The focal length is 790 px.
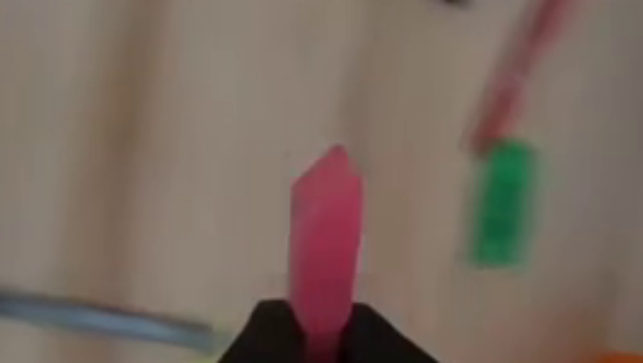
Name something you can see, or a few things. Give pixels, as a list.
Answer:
- pink eraser (322, 238)

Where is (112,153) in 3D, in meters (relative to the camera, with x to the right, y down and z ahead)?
(-0.072, -0.009, 0.263)

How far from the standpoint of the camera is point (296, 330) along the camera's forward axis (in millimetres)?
95

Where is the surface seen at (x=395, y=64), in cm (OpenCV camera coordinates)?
(2.6, -4.3, 29.3)

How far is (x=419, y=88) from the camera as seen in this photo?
0.975 feet

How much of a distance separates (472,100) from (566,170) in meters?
0.052

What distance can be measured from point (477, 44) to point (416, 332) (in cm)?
11.4

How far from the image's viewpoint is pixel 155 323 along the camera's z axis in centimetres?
27.5

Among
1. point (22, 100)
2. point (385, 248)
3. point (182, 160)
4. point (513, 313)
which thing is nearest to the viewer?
point (22, 100)

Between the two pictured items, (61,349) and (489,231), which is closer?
(61,349)

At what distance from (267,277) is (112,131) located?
0.077 meters

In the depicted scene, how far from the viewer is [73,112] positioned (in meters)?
0.257

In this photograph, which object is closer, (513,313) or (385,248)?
(385,248)

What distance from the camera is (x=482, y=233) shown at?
12.31 inches

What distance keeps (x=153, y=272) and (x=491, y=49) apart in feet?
0.497

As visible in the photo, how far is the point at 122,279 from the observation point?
0.271 metres

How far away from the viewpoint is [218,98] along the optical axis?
0.273 meters

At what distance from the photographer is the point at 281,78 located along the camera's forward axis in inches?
10.99
